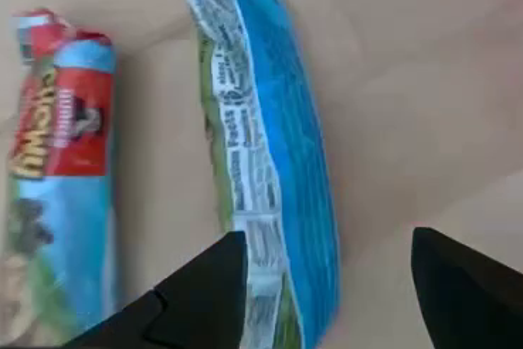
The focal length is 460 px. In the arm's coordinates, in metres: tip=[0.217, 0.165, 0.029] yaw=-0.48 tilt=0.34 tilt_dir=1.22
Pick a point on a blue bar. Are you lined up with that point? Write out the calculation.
Blue bar: at (270, 187)
Where the gripper would land: (324, 233)
Error right in the image ~ -0.015 m
Error up in the image ~ 0.013 m
Image right, in the arm's axes = (cos(yaw), sin(yaw)) = (cos(-0.48), sin(-0.48)) = (0.887, -0.462)
Image up, in the arm's axes = (-sin(yaw), cos(yaw)) = (0.462, 0.887)
Move = error right * image right + error up * image up = -0.015 * (0.887, -0.462) + 0.013 * (0.462, 0.887) = (-0.007, 0.018) m
New position = tip + move = (0.217, 0.165) + (-0.007, 0.018) = (0.210, 0.183) m
Length of the move = sqrt((-0.007)**2 + 0.018**2) = 0.019 m
Lined up (within 0.02 m)? 0.019 < 0.02, so yes
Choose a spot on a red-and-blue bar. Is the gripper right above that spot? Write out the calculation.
Red-and-blue bar: at (54, 173)
Where the gripper would land: (324, 233)
Error right in the image ~ -0.074 m
Error up in the image ~ 0.016 m
Image right, in the arm's axes = (cos(yaw), sin(yaw)) = (cos(-0.48), sin(-0.48)) = (0.887, -0.462)
Image up, in the arm's axes = (-sin(yaw), cos(yaw)) = (0.462, 0.887)
Move = error right * image right + error up * image up = -0.074 * (0.887, -0.462) + 0.016 * (0.462, 0.887) = (-0.058, 0.048) m
New position = tip + move = (0.217, 0.165) + (-0.058, 0.048) = (0.159, 0.213) m
Length of the move = sqrt((-0.058)**2 + 0.048**2) = 0.075 m
Lined up (within 0.02 m)? 0.075 >= 0.02, so no
